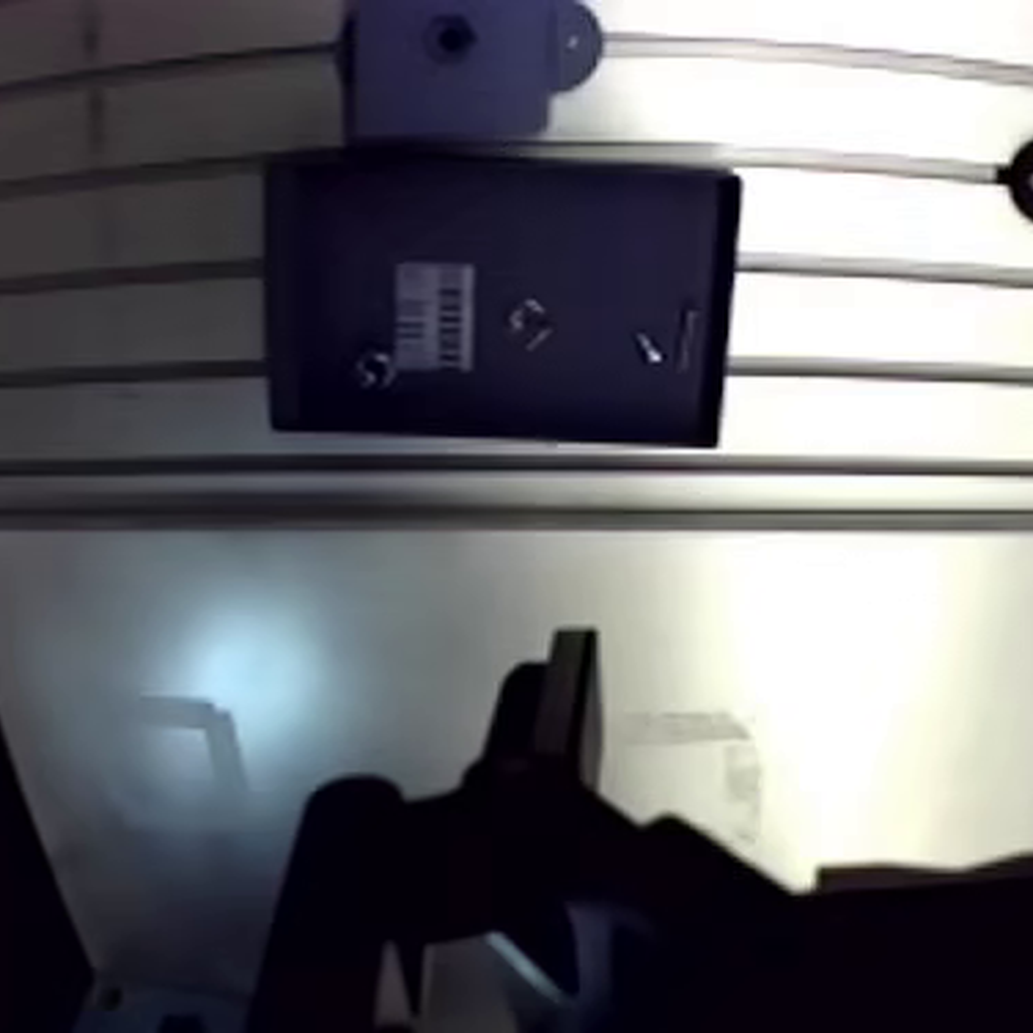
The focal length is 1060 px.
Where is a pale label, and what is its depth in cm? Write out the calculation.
Position in the image: (438, 298)
Opposite edges: (434, 262), (434, 372)
Size in the image = 372 - 262 = 110 px
Actual size ~ 5.1 cm
Distance = focal length * actual size / size in the image = 1060 * 5.1 / 110 = 49.1 cm
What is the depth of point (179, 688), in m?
0.537
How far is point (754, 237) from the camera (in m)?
0.473
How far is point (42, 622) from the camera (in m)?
0.514
